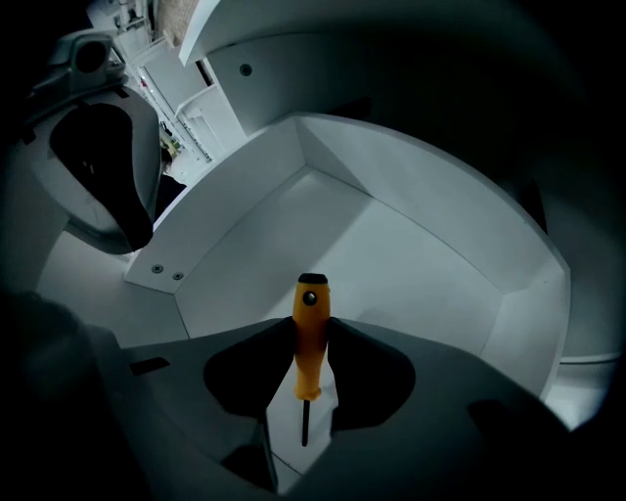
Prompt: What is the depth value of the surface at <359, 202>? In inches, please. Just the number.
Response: 6.7

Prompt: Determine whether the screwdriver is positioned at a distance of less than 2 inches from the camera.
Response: nope

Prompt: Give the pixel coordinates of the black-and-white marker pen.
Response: black-and-white marker pen not visible

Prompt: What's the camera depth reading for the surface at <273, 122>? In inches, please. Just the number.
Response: 5.9

